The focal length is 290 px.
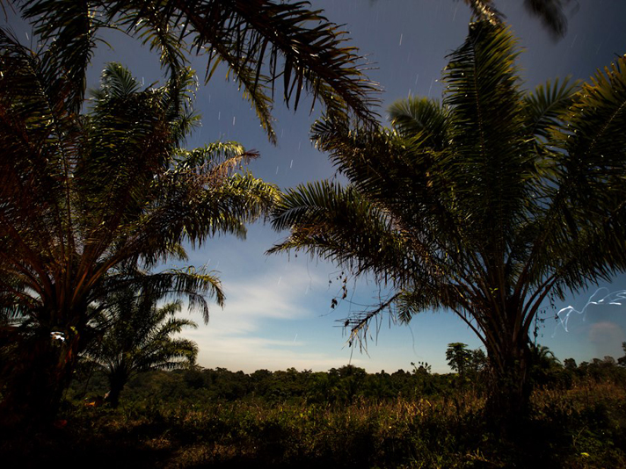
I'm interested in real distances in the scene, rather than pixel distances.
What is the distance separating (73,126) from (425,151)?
5.15m

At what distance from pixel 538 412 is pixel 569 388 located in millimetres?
5915

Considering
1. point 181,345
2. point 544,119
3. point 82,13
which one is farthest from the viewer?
point 181,345

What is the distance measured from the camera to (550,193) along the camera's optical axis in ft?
13.6

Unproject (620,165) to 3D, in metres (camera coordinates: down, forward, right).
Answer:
(-0.86, 3.63, 3.83)

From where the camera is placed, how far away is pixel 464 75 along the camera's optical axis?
416 centimetres

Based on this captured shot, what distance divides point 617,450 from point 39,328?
8.56 m

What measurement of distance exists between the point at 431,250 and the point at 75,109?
5.37 m

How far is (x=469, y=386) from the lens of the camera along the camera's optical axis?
870 cm

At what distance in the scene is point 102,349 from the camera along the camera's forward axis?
11.7m

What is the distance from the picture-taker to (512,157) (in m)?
4.12

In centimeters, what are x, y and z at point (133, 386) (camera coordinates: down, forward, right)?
(1297, 2513, -1536)

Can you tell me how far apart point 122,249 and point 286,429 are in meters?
4.83

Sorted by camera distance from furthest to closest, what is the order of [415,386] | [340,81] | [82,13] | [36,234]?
[415,386] → [36,234] → [82,13] → [340,81]

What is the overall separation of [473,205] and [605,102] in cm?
185

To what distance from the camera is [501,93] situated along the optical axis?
4.08 m

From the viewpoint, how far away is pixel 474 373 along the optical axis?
7239 millimetres

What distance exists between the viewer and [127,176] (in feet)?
16.2

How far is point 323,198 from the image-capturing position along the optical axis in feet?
16.6

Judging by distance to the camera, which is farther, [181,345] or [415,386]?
[181,345]

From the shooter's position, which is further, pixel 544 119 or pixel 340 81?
pixel 544 119

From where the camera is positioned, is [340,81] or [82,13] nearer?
[340,81]

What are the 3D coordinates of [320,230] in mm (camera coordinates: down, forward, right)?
(-68, 4925, 131)
